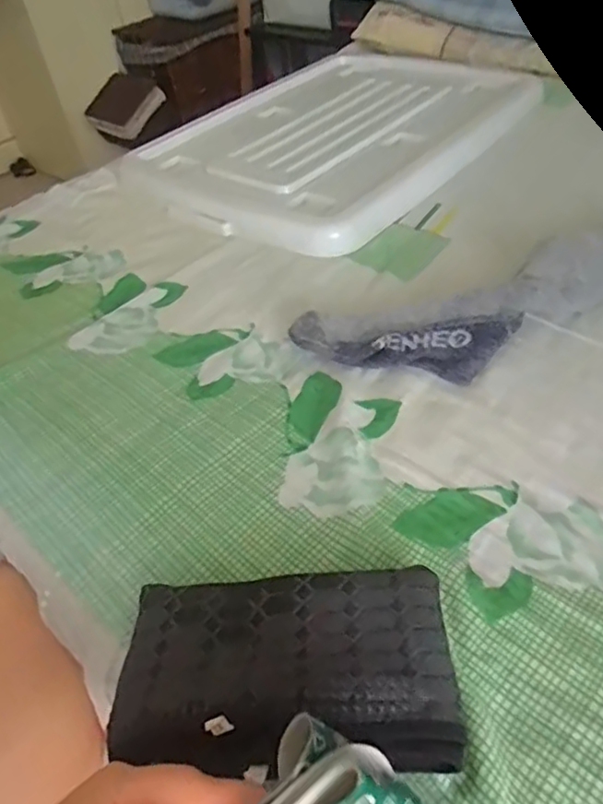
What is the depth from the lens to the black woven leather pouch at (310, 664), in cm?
32.8
